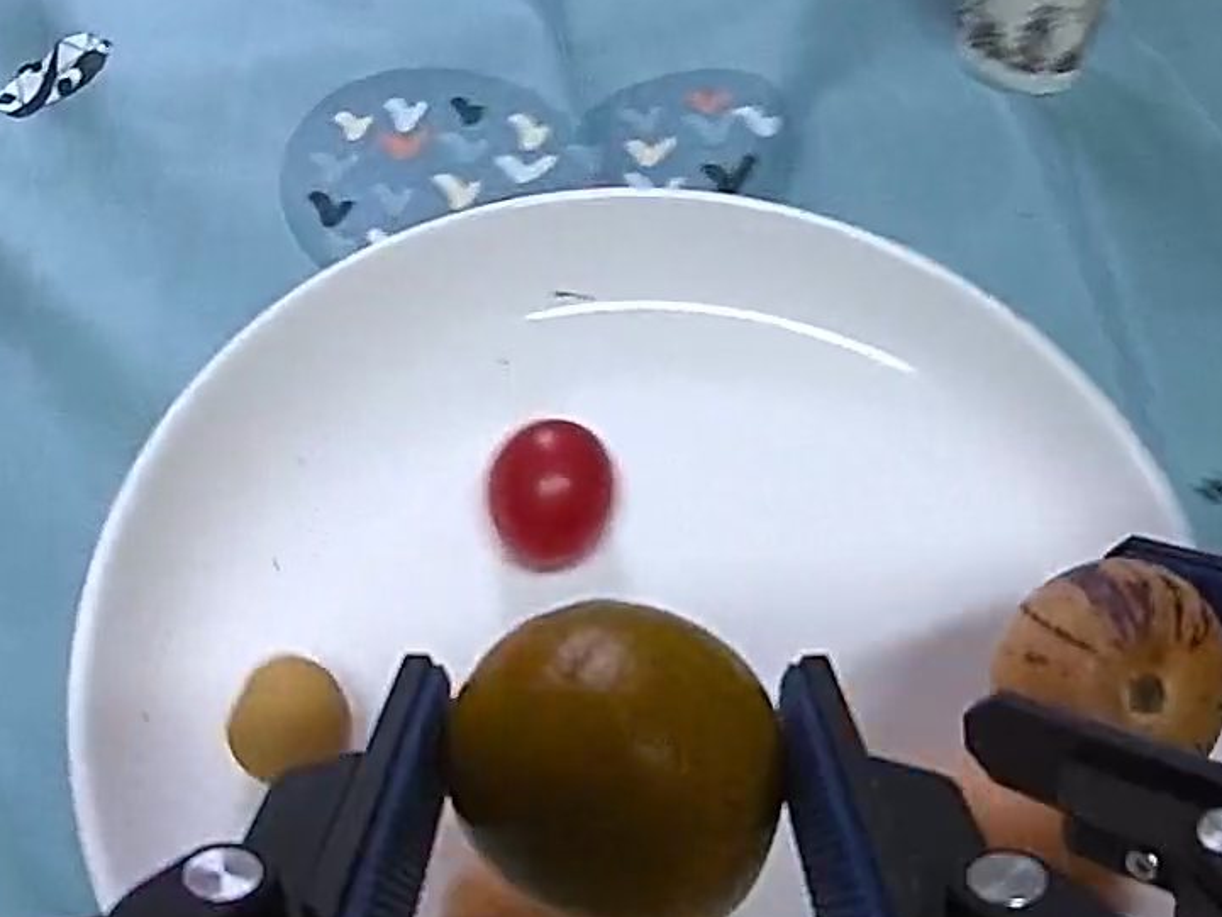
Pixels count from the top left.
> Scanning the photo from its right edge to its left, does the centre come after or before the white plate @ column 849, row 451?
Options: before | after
after
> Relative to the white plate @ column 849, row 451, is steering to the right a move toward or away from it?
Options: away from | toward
toward
